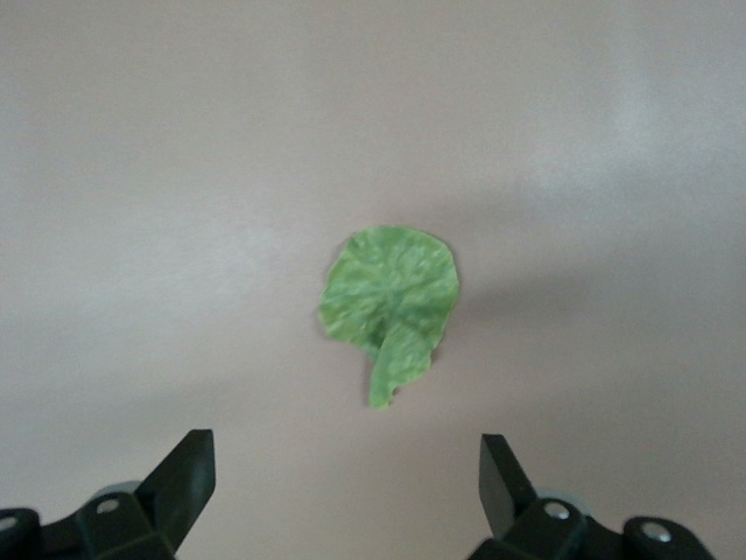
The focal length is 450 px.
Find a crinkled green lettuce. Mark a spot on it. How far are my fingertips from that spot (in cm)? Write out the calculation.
Where the fingertips would meet: pixel (348, 456), depth ≈ 16.4 cm
Crinkled green lettuce: pixel (389, 296), depth ≈ 36.6 cm
Forward = object depth - fingertip depth = 36.6 - 16.4 = 20.2 cm
Right of the fingertips ≈ 2.1 cm
Down from the fingertips ≈ -5.3 cm
Total distance = √(forward² + right² + down²) = √(20.2² + 2.1² + (-5.3)²) = 21.0 cm
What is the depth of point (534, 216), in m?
0.367
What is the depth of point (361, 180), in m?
0.362
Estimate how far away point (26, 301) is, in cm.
36.6
